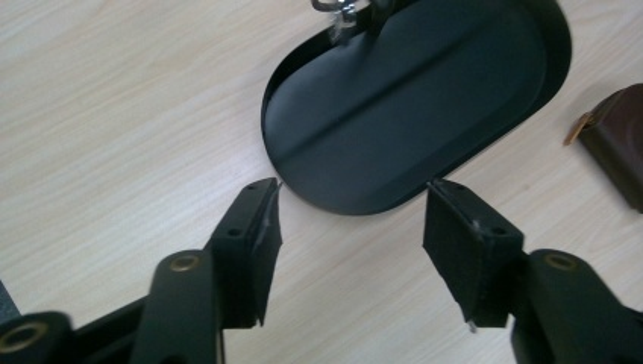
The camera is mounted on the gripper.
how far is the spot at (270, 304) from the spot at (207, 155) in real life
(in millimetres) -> 133 mm
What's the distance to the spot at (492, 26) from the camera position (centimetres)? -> 31.5 cm
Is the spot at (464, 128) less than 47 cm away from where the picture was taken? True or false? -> true
